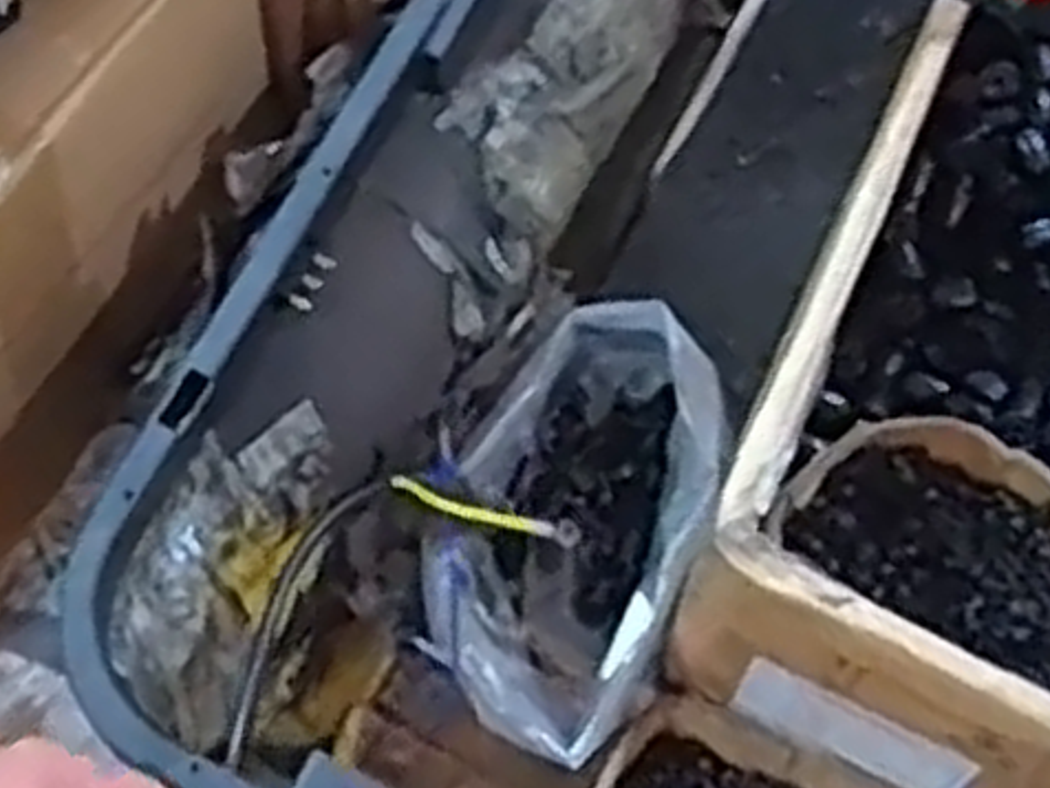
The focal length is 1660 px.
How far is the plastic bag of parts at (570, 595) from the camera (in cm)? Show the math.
Opposite edges: (652, 300), (491, 734)
Physical span ≈ 22.3 cm
Apparent span = √((652 - 491)² + (734 - 300)²) = 463 px
Distance = focal length · physical span / apparent span = 1660 · 22.3 / 463 = 80.0 cm
